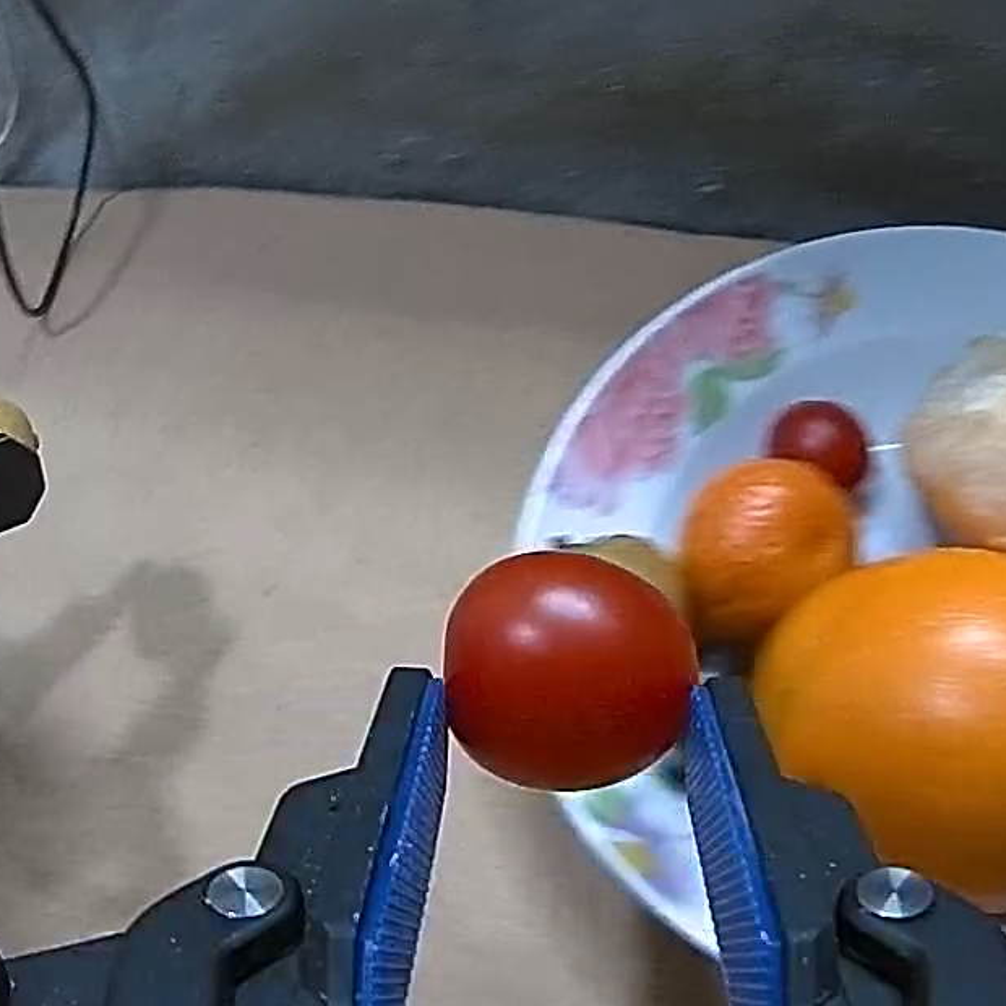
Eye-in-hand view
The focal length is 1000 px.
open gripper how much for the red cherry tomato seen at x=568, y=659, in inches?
1.2

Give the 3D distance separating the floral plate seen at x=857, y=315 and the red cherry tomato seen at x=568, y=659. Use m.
0.150

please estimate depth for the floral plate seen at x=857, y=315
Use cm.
23.4

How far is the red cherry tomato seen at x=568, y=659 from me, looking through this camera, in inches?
4.5

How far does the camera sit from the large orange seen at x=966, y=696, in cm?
13.7

